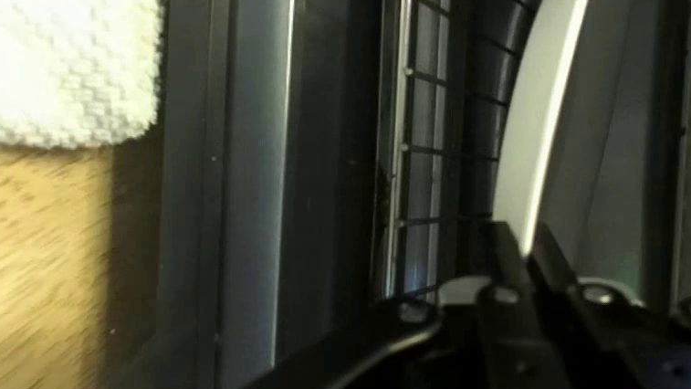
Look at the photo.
Operator: What depth would a depth sensor at the camera report for pixel (153,194)?
Robot: About 9.3 in
Operator: What distance is there between pixel (260,243) and pixel (54,54)?
Robot: About 3.5 in
Operator: I'm trying to figure out if pixel (484,79) or pixel (260,243) is closer to the camera. Which?
Robot: Pixel (260,243)
Operator: Would you say pixel (690,198) lies more than 20 in from where the camera is?
Robot: No
Operator: From this vantage point, how far off is pixel (54,54)?
Robot: About 7.1 in
